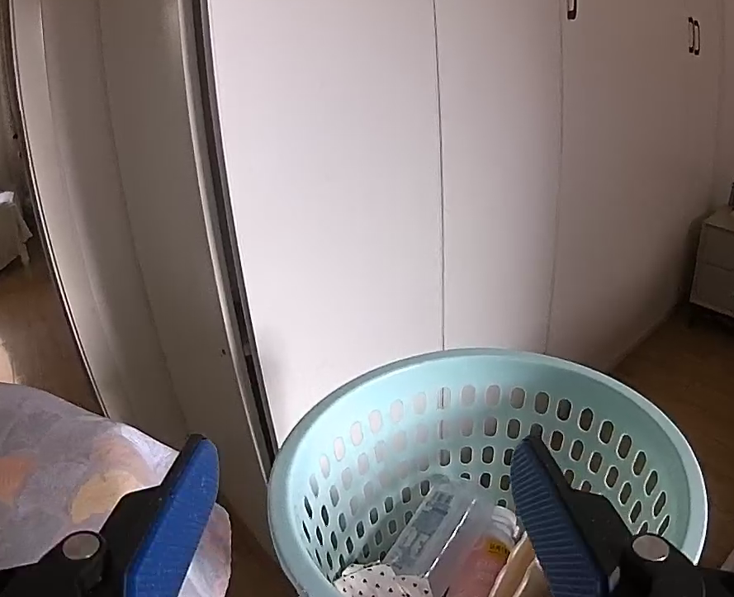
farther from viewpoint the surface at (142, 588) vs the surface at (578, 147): The surface at (578, 147).
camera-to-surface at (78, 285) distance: 994 mm.
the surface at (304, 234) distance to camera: 629 mm.
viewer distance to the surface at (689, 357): 1520 mm.
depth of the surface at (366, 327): 753 mm.
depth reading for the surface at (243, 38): 494 mm.
